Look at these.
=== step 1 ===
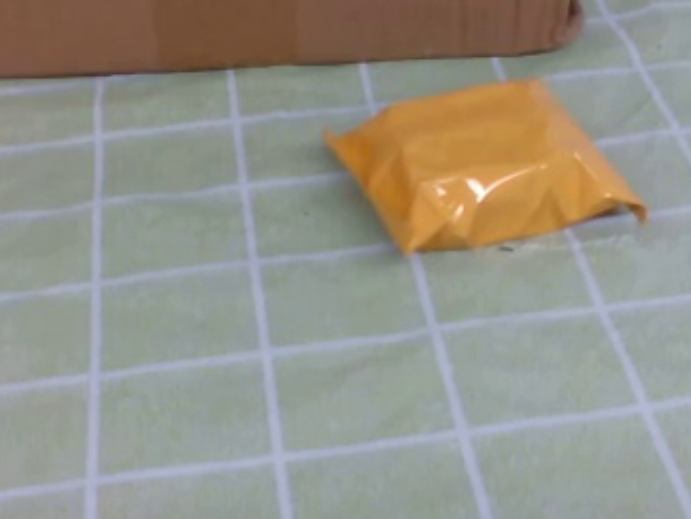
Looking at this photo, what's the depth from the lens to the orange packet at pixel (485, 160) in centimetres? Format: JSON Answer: {"answer_cm": 38.1}
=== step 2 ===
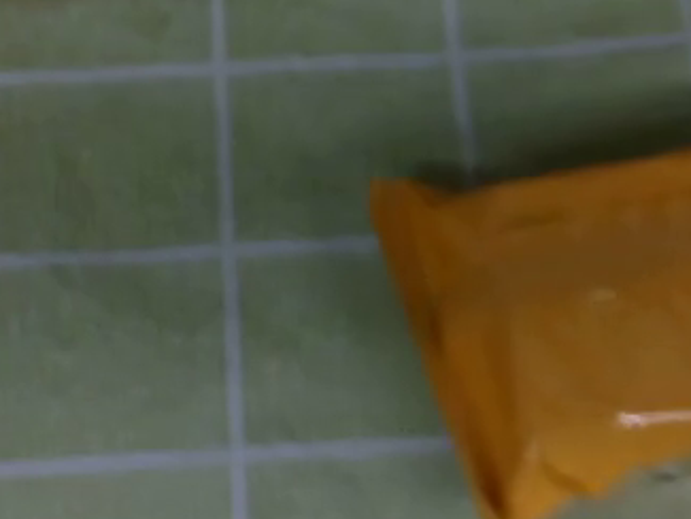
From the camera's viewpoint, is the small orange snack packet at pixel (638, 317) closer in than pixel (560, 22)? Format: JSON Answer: {"answer": true}
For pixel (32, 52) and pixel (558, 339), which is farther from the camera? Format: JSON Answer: {"answer": "pixel (32, 52)"}
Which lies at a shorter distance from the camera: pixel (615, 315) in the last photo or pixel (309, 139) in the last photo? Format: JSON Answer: {"answer": "pixel (615, 315) in the last photo"}
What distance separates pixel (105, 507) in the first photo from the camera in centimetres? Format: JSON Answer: {"answer_cm": 31.8}
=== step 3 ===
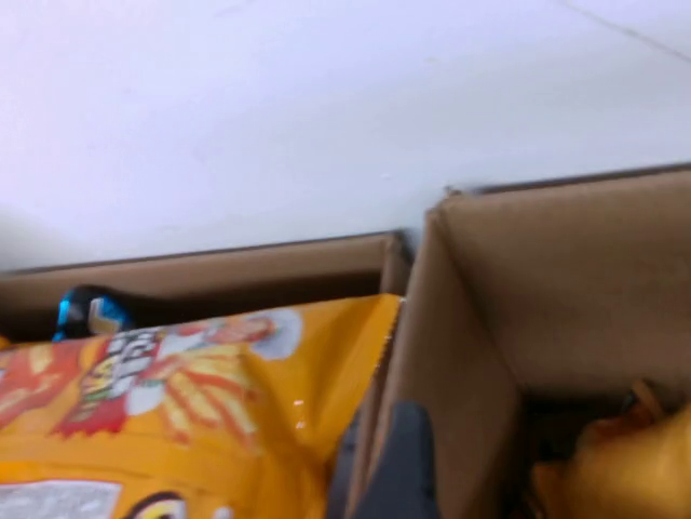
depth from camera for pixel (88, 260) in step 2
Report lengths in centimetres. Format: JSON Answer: {"answer_cm": 24.7}
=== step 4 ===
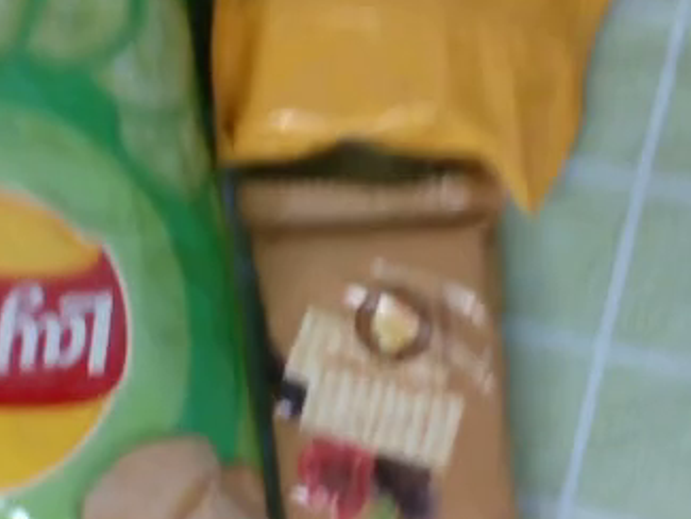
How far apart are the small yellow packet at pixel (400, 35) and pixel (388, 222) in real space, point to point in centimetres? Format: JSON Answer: {"answer_cm": 4.2}
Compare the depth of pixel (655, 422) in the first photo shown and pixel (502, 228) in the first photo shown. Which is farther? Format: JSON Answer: {"answer": "pixel (502, 228) in the first photo shown"}
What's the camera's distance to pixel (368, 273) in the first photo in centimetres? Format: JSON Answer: {"answer_cm": 38.4}
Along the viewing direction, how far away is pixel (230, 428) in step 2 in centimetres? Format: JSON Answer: {"answer_cm": 23.4}
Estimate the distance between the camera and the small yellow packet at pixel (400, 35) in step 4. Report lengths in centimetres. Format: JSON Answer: {"answer_cm": 28.8}
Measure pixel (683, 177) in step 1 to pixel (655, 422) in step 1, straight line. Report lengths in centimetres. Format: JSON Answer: {"answer_cm": 10.9}
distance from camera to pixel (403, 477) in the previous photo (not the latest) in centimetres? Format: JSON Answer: {"answer_cm": 8.8}
